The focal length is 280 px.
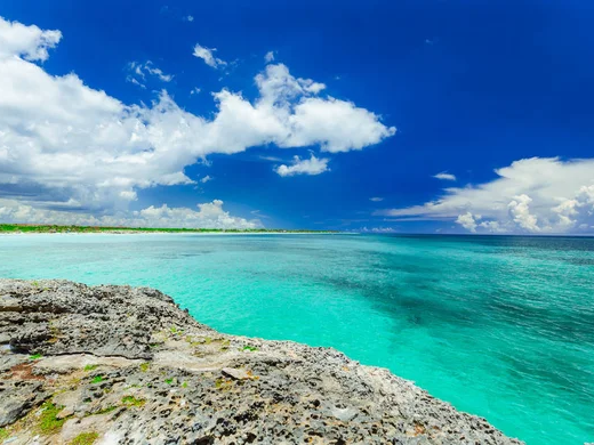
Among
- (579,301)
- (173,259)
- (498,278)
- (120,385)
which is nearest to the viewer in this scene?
(120,385)

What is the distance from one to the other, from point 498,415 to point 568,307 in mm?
20253

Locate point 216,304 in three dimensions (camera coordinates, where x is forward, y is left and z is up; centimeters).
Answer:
(2337, 659, -679)

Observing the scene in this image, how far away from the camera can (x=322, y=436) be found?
5.81 meters

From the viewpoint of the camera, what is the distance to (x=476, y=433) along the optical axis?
6.81 m

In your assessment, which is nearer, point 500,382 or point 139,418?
point 139,418

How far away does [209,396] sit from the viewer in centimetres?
690

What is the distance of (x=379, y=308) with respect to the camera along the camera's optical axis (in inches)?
913

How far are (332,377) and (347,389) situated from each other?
84 cm

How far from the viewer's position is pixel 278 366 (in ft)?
31.0

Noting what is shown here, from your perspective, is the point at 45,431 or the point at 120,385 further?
the point at 120,385

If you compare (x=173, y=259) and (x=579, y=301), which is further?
(x=173, y=259)

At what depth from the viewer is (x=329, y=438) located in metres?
5.73

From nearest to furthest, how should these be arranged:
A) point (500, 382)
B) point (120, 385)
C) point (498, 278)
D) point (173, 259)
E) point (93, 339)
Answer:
point (120, 385), point (93, 339), point (500, 382), point (498, 278), point (173, 259)

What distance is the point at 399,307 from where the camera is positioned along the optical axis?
23.8m

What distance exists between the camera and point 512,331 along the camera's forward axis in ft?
59.1

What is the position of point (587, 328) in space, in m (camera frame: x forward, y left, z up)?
(18.57, -19.26, -7.08)

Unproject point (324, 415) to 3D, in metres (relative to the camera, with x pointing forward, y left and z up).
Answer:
(6.48, -0.64, -4.45)

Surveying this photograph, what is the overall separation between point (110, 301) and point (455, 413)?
53.9ft

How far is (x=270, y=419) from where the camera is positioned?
620cm

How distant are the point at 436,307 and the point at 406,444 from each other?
67.0 feet

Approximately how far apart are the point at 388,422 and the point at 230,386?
4.06m

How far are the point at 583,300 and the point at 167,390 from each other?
3501 centimetres
